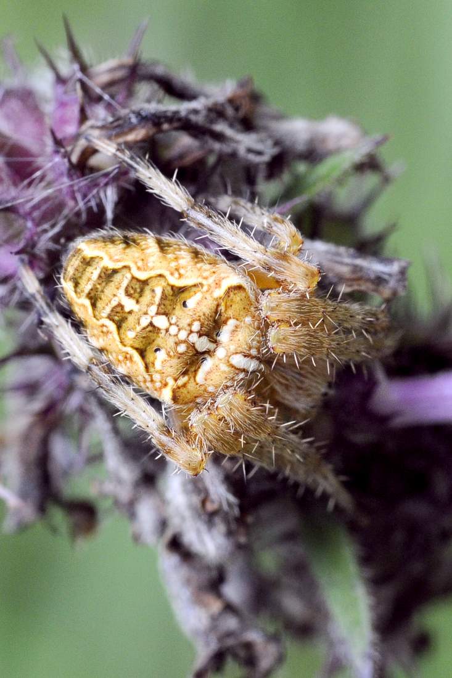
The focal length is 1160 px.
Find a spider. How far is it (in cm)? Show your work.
Position in the image: (211, 333)
Edge pixels: (73, 243), (350, 498)
Span in pixels = sqrt((350 - 73)**2 + (498 - 243)**2) = 377 px
Physical span ~ 1.5 cm
Distance = focal length * physical span / span in pixels = 1160 * 1.5 / 377 = 4.6 cm
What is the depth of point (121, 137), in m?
0.046
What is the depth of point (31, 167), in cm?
4.9
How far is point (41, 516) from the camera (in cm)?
5.6
